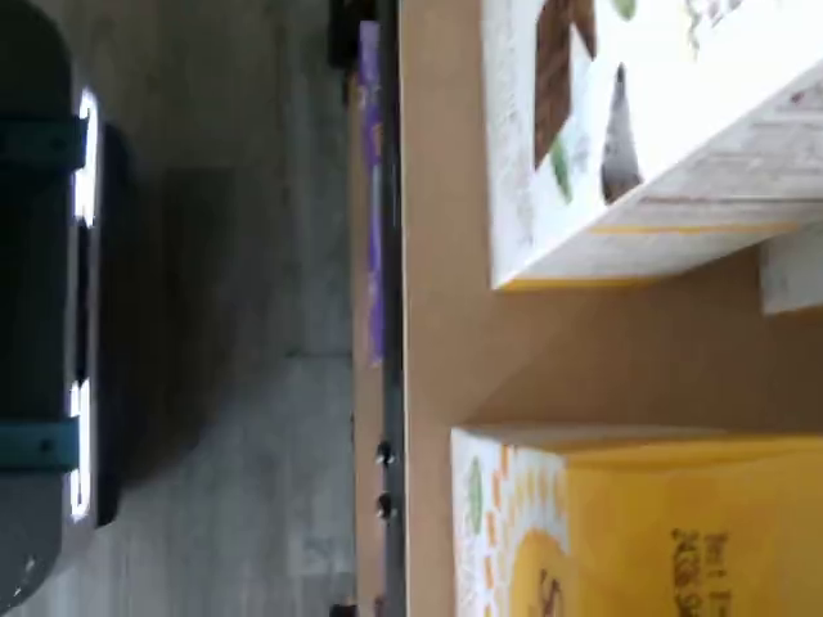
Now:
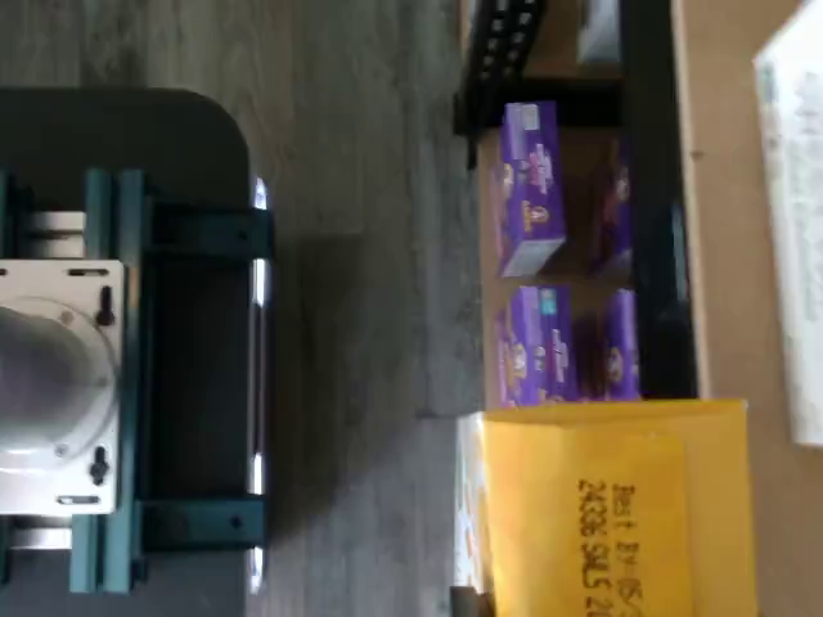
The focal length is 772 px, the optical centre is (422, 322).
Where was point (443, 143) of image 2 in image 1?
[317, 77]
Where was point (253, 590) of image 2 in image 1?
[76, 520]
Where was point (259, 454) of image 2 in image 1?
[86, 379]
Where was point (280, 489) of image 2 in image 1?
[142, 429]
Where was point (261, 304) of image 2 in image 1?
[89, 223]
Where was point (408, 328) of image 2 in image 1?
[279, 266]
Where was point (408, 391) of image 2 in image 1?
[278, 330]
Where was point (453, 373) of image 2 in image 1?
[325, 312]
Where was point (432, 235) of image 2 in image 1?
[305, 171]
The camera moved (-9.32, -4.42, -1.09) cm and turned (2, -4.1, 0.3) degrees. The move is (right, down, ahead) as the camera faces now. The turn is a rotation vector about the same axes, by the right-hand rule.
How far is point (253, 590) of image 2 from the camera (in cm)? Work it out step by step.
Same point in image 1: (76, 520)
Lens distortion: small
Corrected for the turn = (76, 520) rotated by (-2, 4.1, -0.3) degrees = (139, 544)
Parallax in x = 139 - 253 = -114 px
Pixels from centre = 139 - 422 = -283 px
Depth = (focal length * move right - pixels from centre * move ahead) / parallax = (772 * (-9.32) - (-283) * (-1.09)) / (-114) = (-7195.04 - 308.47) / (-114) = -7503.51 / (-114) = 65.8 cm
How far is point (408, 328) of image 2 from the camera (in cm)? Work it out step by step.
Same point in image 1: (279, 266)
Lens distortion: small
Corrected for the turn = (279, 266) rotated by (-2, 4.1, -0.3) degrees = (335, 294)
Parallax in x = 335 - 408 = -73 px
Pixels from centre = 335 - 422 = -87 px
Depth = (focal length * move right - pixels from centre * move ahead) / parallax = (772 * (-9.32) - (-87) * (-1.09)) / (-73) = (-7195.04 - 94.83) / (-73) = -7289.87 / (-73) = 99.9 cm
